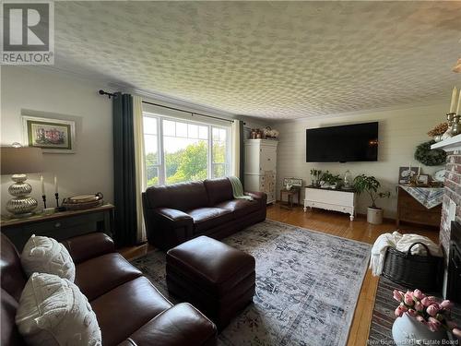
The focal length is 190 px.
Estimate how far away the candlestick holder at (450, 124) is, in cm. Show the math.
Edge pixels: (452, 112), (444, 139)
Actual span ≈ 26.8 cm
Apparent span = √((452 − 444)² + (139 − 112)²) = 28 px
Depth = focal length × actual span ÷ apparent span = 190 × 26.8 ÷ 28 = 181.9 cm
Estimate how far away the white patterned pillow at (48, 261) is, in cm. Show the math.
Edge pixels: (20, 256), (74, 264)
Actual span ≈ 33.4 cm
Apparent span = √((74 − 20)² + (264 − 256)²) = 55 px
Depth = focal length × actual span ÷ apparent span = 190 × 33.4 ÷ 55 = 115.4 cm
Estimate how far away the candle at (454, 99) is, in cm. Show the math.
Edge pixels: (456, 86), (452, 112)
Actual span ≈ 23.6 cm
Apparent span = √((456 − 452)² + (112 − 86)²) = 26 px
Depth = focal length × actual span ÷ apparent span = 190 × 23.6 ÷ 26 = 172.5 cm
